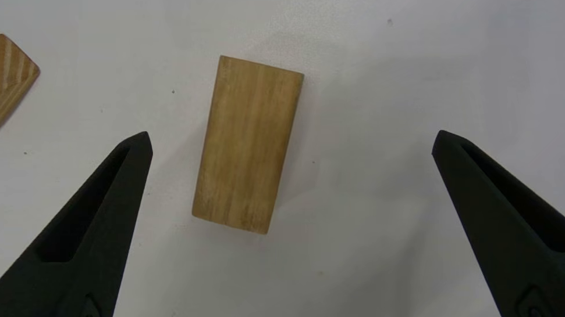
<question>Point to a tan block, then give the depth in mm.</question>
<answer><247, 145>, 130 millimetres</answer>
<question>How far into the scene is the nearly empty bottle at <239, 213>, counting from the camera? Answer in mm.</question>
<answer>no nearly empty bottle in this image</answer>
